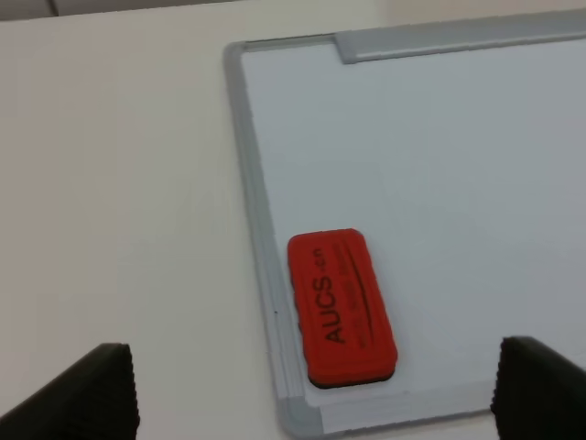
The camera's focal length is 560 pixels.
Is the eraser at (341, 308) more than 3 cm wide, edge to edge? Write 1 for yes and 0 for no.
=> 1
